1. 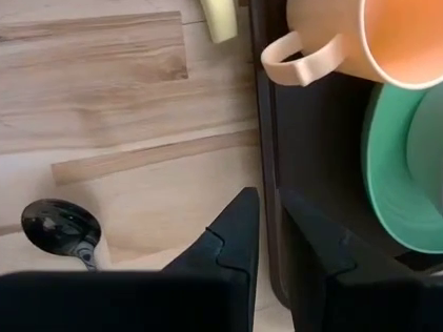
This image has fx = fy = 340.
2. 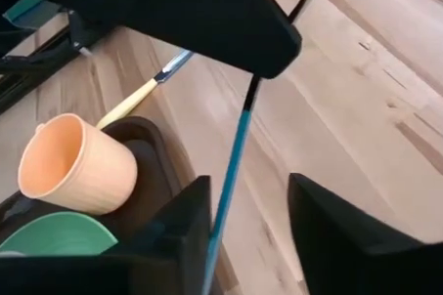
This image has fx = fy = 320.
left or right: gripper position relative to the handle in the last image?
Right.
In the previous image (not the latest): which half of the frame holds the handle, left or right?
Right.
